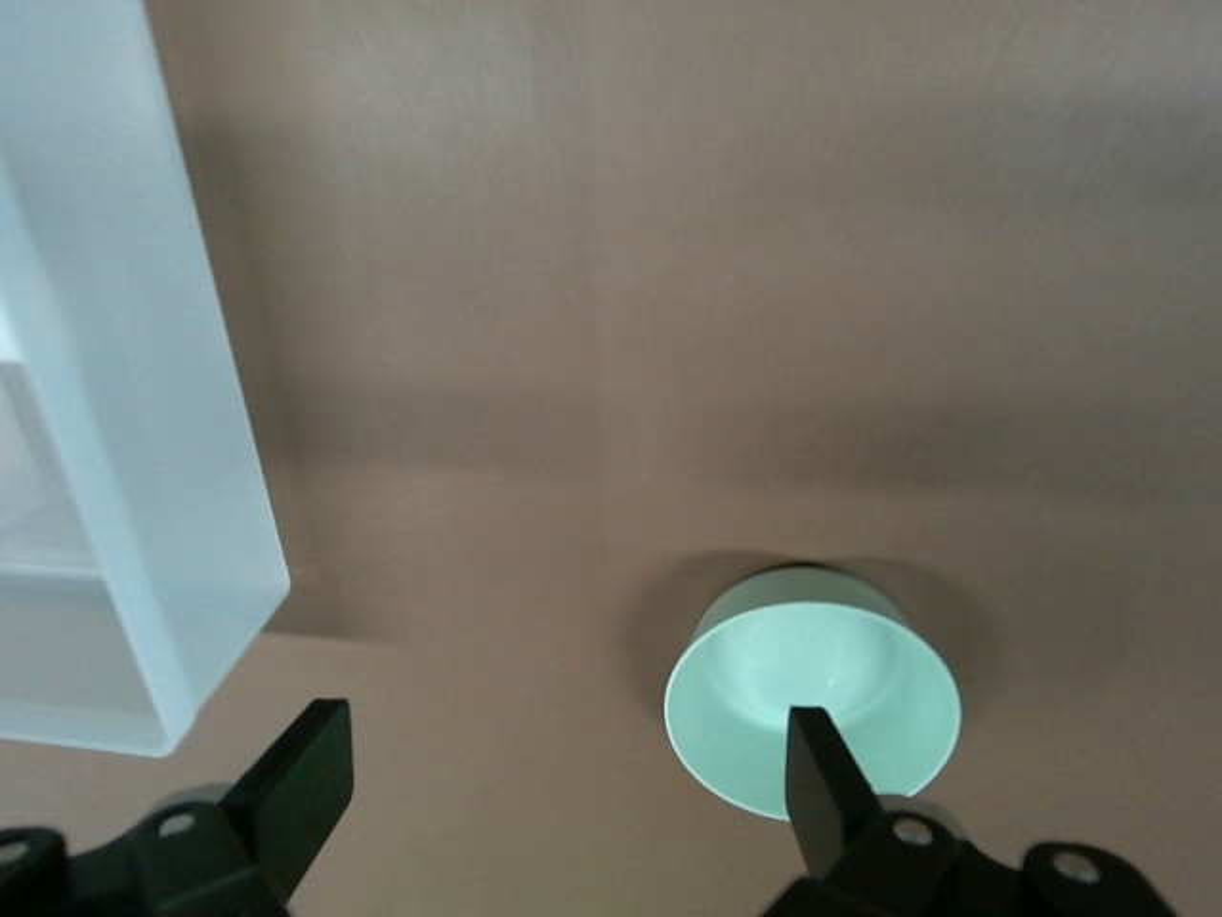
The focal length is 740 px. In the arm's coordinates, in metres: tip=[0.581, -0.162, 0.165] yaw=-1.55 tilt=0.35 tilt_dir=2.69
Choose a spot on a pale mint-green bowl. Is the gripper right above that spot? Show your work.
Pale mint-green bowl: at (799, 635)
Going straight down, the gripper lands at: (655, 460)
Gap right in the image ≈ 0.066 m
Gap up in the image ≈ -0.084 m
Image right, in the arm's axes = (cos(yaw), sin(yaw)) = (cos(-1.55), sin(-1.55)) = (0.021, -1.000)
Image up, in the arm's axes = (-sin(yaw), cos(yaw)) = (1.000, 0.021)
Move = gap right × image right + gap up × image up = 0.066 × (0.021, -1.000) + (-0.084) × (1.000, 0.021) = (-0.083, -0.068) m
Target = tip + move = (0.581, -0.162) + (-0.083, -0.068) = (0.498, -0.230) m
Distance to move = √((-0.083)² + (-0.068)²) = 0.107 m
Lined up (within 0.02 m)? 0.107 ≥ 0.02, so no
